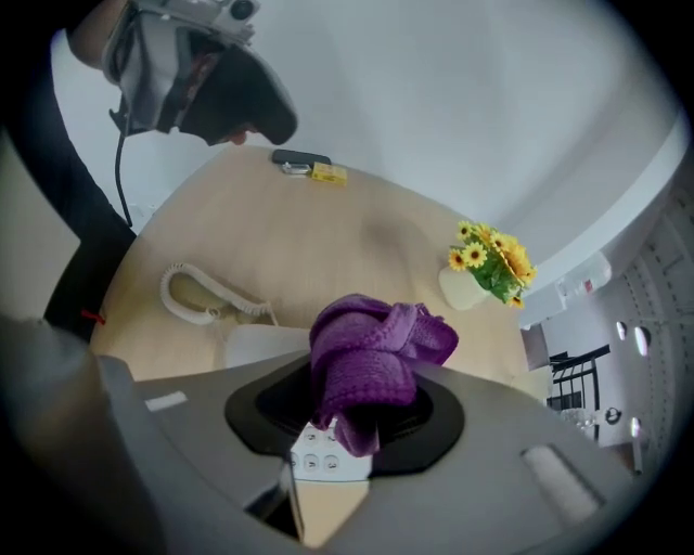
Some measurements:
**I want to know how far the spot at 384,256 is from the spot at 400,242. Report lengths in cm. Answer in a sentence.**
In the real scene, the spot at 384,256 and the spot at 400,242 are separated by 7.2 centimetres, point to point.

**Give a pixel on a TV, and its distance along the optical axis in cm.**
This image doesn't seem to have a TV in it.

**Where in the image can you see the cloth?**
374,358

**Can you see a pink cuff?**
no

